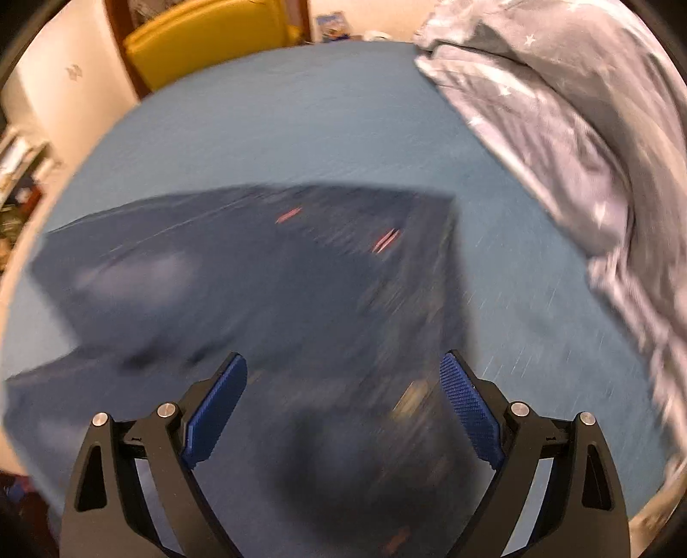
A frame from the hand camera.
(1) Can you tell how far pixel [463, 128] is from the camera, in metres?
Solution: 0.403 metres
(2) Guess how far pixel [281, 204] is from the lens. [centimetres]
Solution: 29.7 centimetres
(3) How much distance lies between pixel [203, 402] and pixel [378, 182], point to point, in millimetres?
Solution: 326 millimetres
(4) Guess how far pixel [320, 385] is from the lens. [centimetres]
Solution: 19.6 centimetres
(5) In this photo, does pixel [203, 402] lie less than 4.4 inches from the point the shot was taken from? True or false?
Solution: True
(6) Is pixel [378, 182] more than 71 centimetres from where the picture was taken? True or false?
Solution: False
